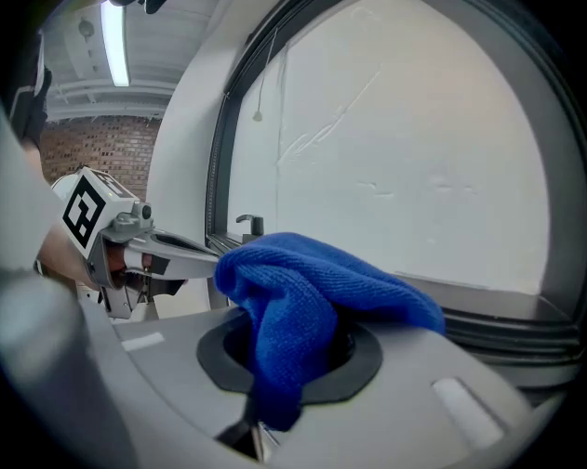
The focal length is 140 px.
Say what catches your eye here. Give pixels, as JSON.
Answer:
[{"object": "lit ceiling tube", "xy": [115, 38]}]

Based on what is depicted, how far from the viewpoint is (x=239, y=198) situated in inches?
18.91

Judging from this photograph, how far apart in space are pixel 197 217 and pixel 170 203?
0.465ft

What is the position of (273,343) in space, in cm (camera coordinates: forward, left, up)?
(6.2, 1.0, -5.6)

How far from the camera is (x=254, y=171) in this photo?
0.387 metres

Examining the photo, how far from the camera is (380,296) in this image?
6.1 cm

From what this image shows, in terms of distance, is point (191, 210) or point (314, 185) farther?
point (191, 210)

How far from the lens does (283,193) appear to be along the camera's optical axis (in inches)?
11.04

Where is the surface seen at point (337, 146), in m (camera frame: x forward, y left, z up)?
(0.180, -0.064, 0.129)

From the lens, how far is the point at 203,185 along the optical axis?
59.1cm

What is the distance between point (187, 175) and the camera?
53.6 centimetres

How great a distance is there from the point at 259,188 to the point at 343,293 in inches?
13.95

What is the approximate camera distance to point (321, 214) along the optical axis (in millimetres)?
210

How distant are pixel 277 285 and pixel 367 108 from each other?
233 millimetres

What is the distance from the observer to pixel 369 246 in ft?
0.512

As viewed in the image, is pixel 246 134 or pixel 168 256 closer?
pixel 168 256

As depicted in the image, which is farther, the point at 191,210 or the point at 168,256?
the point at 191,210

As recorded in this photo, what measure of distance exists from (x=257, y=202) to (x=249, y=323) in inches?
13.32
